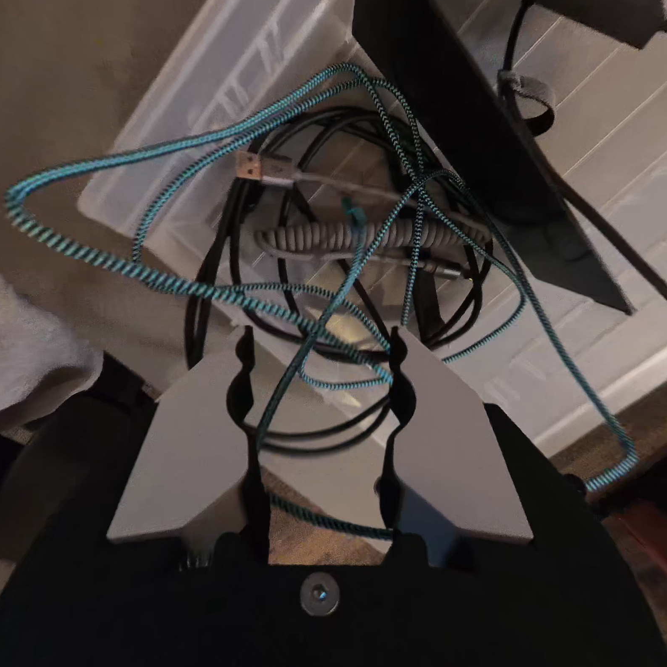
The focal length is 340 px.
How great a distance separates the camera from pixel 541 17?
0.660 feet

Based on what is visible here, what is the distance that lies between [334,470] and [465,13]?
0.31 metres

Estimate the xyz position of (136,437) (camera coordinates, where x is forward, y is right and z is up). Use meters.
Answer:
(0.079, -0.048, -0.026)

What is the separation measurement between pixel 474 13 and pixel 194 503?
26.3 centimetres

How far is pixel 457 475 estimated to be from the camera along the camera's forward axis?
0.07 m

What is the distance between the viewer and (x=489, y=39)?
0.20 m

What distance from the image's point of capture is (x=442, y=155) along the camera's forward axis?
8.46 inches

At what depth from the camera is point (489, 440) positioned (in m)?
0.08

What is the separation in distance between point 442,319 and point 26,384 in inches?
13.82

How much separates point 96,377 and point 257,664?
1.352 ft

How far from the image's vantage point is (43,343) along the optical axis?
0.899 feet

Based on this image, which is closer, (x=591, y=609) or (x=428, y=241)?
(x=591, y=609)

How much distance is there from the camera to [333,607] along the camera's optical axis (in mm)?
47

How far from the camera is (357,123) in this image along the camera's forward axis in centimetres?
20.5

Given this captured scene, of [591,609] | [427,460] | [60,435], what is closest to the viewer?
[591,609]

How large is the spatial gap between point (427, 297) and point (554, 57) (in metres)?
0.15

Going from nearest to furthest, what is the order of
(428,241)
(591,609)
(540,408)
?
(591,609), (540,408), (428,241)

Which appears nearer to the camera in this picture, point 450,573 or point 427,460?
point 450,573

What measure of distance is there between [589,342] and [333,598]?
189mm

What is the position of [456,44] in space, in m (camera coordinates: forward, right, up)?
(0.135, 0.044, 0.104)

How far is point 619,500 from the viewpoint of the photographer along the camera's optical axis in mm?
1247

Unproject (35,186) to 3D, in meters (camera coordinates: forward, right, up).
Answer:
(0.095, -0.083, 0.040)

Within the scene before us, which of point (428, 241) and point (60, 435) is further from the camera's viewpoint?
point (60, 435)
